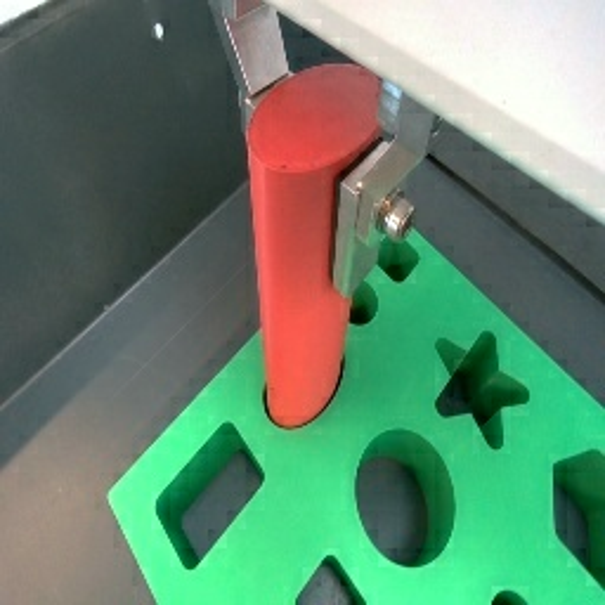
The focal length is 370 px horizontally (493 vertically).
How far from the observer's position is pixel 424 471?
0.225m

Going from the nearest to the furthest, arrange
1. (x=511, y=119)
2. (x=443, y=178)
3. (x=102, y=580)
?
1. (x=511, y=119)
2. (x=102, y=580)
3. (x=443, y=178)

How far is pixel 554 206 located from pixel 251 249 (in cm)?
25.5

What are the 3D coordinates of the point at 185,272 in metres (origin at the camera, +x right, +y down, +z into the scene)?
(-0.093, -0.019, 0.313)

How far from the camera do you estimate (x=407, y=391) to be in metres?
0.217

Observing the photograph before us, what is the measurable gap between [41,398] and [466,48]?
1.024 ft

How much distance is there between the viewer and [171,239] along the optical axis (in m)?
0.319

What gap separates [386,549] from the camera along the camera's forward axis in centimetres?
22.7

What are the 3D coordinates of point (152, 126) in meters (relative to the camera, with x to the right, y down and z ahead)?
(-0.108, -0.100, 0.276)

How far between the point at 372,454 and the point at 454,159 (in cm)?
22.9

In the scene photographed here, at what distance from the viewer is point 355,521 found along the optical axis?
0.190 meters

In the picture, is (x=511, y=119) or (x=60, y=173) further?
(x=60, y=173)

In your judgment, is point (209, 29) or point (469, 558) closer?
point (469, 558)

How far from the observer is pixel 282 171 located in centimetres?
10.6

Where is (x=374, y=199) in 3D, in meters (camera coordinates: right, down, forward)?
(0.022, -0.022, 0.104)

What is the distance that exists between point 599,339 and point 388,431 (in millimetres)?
199

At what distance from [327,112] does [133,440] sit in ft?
0.729

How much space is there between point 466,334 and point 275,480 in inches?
5.34

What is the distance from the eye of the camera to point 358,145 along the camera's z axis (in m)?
0.108

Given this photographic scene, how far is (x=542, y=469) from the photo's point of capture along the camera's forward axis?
0.649 ft

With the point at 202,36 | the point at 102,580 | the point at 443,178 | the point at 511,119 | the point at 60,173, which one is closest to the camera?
the point at 511,119

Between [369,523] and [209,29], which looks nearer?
[369,523]

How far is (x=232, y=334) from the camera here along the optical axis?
0.289 m
